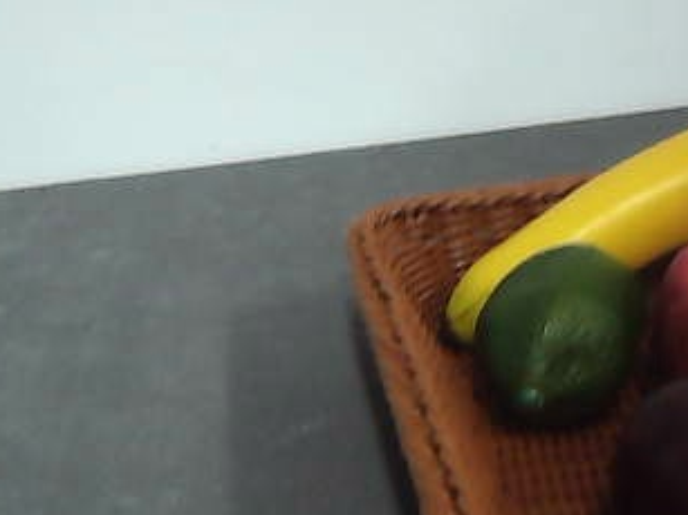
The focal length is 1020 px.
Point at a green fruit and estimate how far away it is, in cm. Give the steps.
Position in the image: (561, 323)
Edges: (510, 413), (608, 258)
Apparent span = √((608 − 510)² + (413 − 258)²) = 183 px
True span ≈ 6.9 cm
Depth = focal length × true span ÷ apparent span = 1020 × 6.9 ÷ 183 = 38.5 cm
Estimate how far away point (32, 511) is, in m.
0.391
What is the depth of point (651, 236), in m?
0.405
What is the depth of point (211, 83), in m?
0.714
